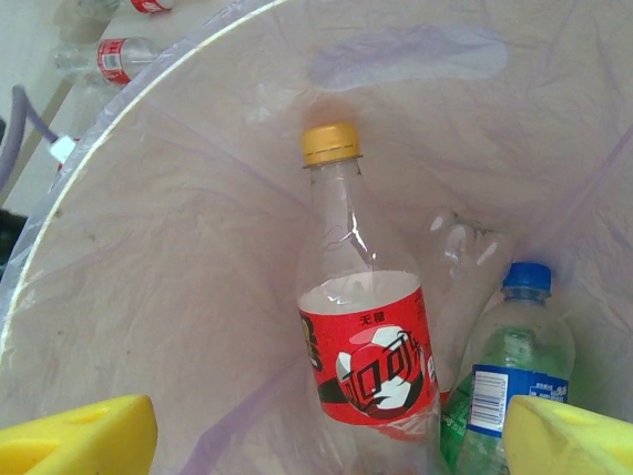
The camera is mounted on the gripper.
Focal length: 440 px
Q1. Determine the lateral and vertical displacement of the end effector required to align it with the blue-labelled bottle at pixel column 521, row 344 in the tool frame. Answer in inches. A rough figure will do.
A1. right 5 inches, then down 4 inches

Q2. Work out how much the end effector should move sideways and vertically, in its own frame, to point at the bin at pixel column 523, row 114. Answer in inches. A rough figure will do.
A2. right 3 inches, then up 2 inches

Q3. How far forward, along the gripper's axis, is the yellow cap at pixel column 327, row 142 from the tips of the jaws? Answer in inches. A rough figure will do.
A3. 6 inches

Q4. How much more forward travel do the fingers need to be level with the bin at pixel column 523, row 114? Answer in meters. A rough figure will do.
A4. 0.13 meters

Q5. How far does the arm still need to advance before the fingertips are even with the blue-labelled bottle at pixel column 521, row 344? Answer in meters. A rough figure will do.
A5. 0.15 meters

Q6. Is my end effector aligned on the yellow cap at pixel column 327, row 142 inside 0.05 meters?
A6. yes

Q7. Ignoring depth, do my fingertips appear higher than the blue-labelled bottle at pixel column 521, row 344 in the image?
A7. no

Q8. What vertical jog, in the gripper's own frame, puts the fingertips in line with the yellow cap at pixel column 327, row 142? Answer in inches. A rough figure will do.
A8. up 1 inch

